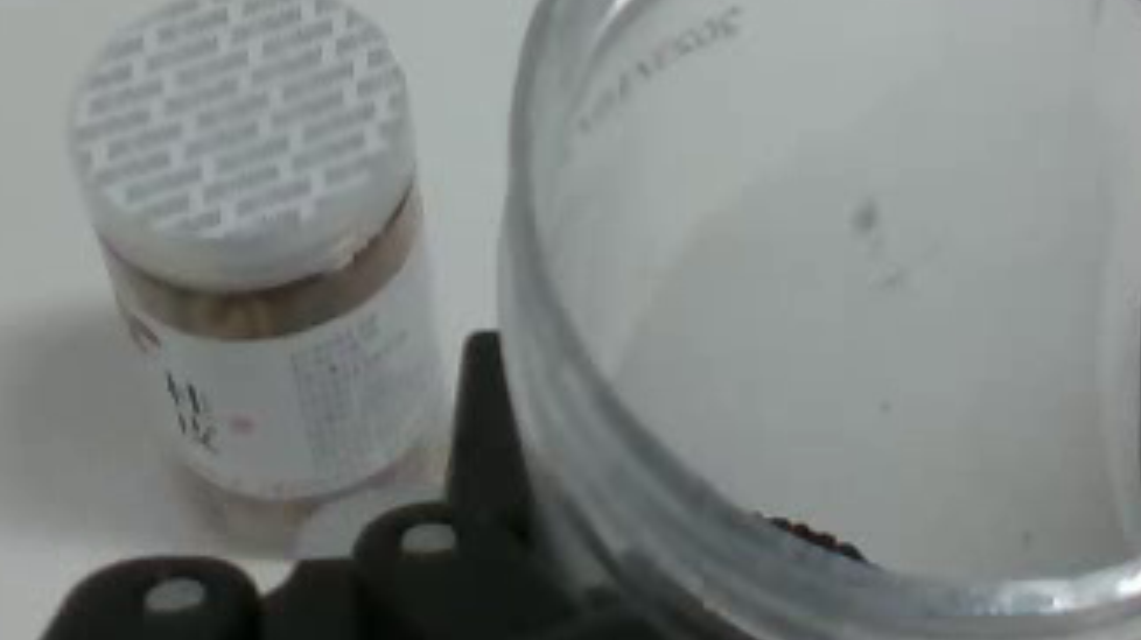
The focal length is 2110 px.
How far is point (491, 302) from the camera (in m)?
0.51
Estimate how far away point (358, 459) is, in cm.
43.8
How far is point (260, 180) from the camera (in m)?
0.38
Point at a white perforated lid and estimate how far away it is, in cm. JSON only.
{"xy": [239, 117], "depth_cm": 39.2}
